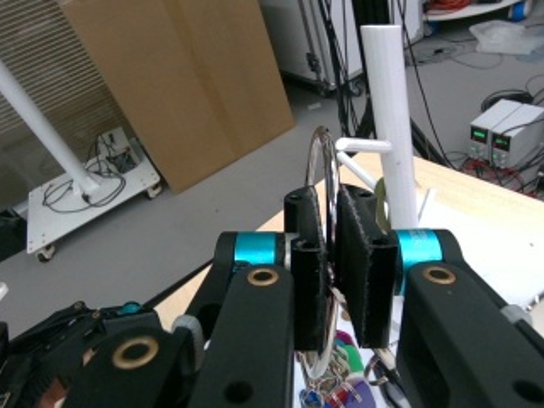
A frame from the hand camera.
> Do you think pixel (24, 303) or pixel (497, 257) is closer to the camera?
pixel (497, 257)
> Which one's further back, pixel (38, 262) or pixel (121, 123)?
pixel (121, 123)
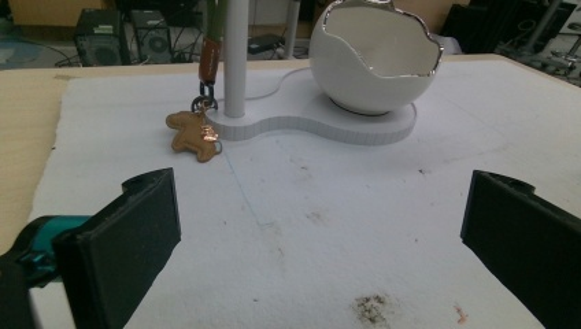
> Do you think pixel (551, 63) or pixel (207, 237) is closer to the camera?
pixel (207, 237)
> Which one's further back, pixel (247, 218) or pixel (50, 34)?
pixel (50, 34)
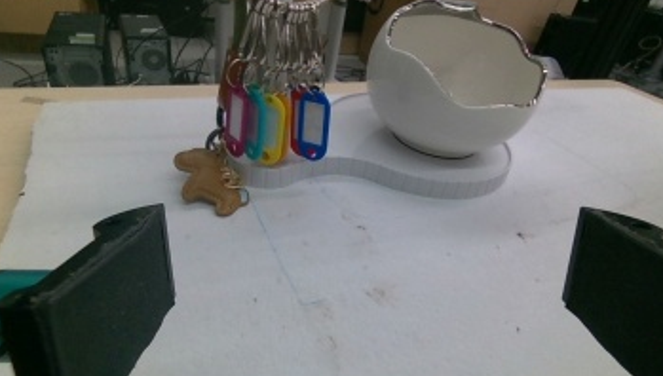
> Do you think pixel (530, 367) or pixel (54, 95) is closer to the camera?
pixel (530, 367)
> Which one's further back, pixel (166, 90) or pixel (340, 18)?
pixel (340, 18)
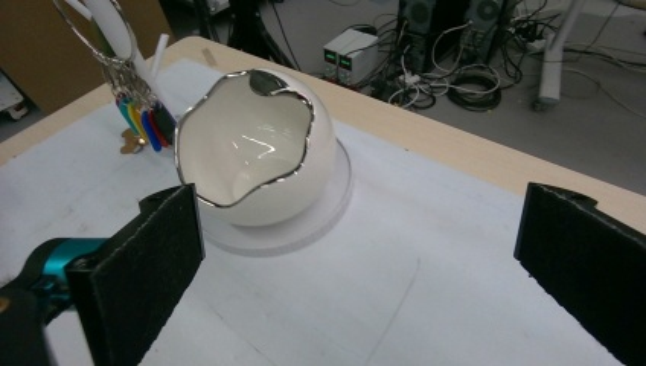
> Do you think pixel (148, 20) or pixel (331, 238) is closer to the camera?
pixel (331, 238)
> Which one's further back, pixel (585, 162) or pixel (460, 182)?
pixel (585, 162)
